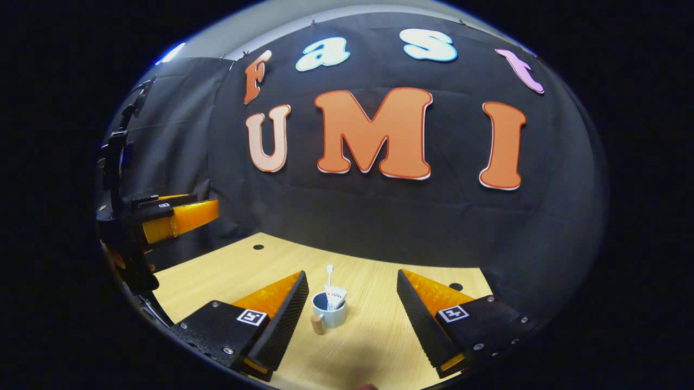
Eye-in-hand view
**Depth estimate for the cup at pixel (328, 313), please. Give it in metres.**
0.289 m.

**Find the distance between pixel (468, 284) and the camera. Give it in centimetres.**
44.4 cm.

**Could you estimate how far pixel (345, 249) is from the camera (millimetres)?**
702 mm.

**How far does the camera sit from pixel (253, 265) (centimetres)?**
55.9 cm.

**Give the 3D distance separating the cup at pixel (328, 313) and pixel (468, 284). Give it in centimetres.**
50.9 cm.

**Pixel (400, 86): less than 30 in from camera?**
Yes.

